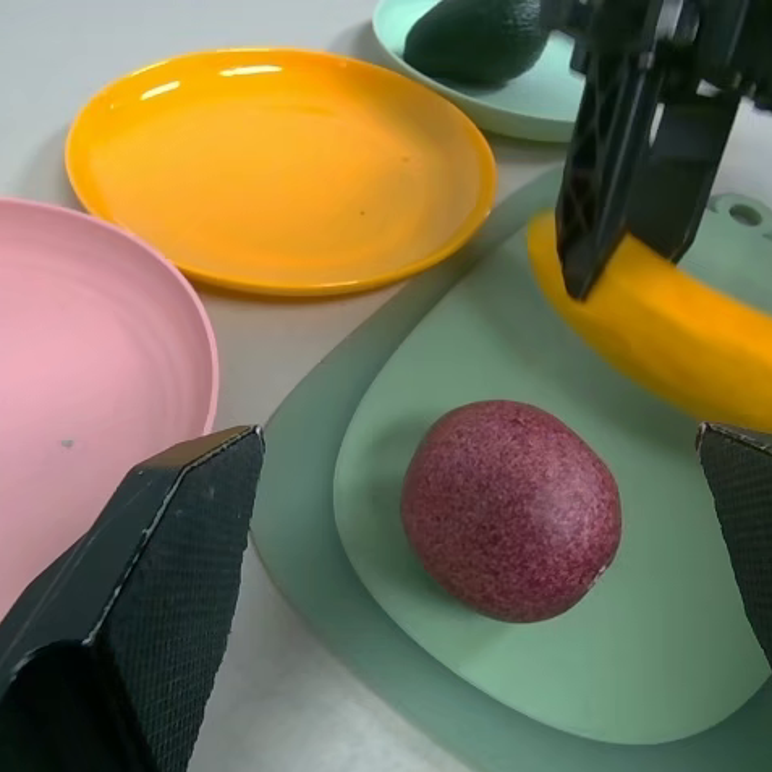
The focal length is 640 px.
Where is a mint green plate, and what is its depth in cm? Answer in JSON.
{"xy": [494, 109], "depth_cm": 34.3}
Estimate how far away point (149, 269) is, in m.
0.23
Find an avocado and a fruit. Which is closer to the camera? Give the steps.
Avocado: at (468, 41), depth ~ 36.5 cm
Fruit: at (512, 513), depth ~ 15.2 cm
Comparison: 15.2 < 36.5
Closer to the camera: fruit
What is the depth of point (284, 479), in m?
0.20
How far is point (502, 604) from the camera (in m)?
0.16
